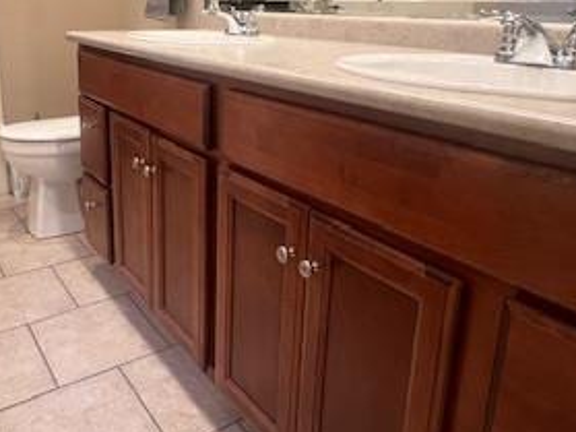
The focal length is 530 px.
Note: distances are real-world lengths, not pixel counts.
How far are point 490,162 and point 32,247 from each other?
194 centimetres

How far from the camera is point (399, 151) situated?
2.37ft

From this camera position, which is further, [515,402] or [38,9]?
[38,9]

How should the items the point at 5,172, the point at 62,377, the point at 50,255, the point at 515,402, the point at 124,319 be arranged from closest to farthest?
1. the point at 515,402
2. the point at 62,377
3. the point at 124,319
4. the point at 50,255
5. the point at 5,172

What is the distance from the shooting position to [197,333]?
4.26ft

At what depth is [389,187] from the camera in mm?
750

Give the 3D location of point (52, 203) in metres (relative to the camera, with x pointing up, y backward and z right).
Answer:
(0.06, -2.14, -1.02)

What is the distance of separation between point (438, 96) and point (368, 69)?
0.23 metres

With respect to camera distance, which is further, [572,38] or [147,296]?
[147,296]

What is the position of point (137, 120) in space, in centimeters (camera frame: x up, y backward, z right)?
(26, -134, -41)

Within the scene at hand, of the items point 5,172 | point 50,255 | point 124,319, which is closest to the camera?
point 124,319

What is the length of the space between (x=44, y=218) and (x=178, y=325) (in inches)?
43.6

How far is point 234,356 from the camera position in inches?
47.1

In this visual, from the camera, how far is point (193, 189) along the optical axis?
3.87ft

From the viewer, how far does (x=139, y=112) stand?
1.31 metres

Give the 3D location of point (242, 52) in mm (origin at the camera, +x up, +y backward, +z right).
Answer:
(378, -1166, -113)

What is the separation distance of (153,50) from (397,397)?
33.9 inches

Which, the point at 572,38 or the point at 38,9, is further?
the point at 38,9

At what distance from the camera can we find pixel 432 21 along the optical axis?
1274mm

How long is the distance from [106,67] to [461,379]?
3.96 feet

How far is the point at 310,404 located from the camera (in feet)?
3.29

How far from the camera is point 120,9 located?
98.7 inches

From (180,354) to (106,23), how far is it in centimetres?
182
